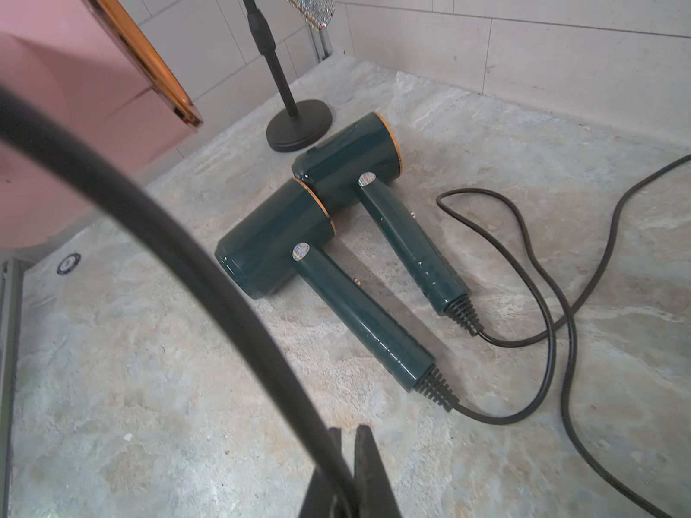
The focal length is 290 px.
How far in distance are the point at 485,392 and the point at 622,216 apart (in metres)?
0.204

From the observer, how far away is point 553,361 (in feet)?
0.657

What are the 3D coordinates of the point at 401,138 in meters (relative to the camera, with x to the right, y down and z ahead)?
(0.080, -0.159, 0.423)

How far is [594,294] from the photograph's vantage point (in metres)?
0.238

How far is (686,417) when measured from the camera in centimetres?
18.1

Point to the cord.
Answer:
(146, 214)

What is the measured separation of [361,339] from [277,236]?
0.413 ft

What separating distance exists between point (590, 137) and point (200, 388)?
49.1 centimetres

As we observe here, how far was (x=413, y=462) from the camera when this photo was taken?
0.208 meters

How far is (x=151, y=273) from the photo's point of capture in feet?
1.369

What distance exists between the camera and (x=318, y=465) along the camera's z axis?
0.061 m

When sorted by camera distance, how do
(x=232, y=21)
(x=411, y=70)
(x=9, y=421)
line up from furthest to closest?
(x=232, y=21), (x=411, y=70), (x=9, y=421)

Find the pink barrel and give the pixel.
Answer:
(109, 86)

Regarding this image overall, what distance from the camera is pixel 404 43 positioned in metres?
0.512

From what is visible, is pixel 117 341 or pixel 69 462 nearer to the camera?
pixel 69 462

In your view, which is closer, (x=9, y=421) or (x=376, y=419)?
(x=376, y=419)

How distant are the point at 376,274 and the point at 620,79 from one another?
32.2 cm

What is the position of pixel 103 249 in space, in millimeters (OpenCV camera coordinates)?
(-405, -14, 488)

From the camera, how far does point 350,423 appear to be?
0.234 metres
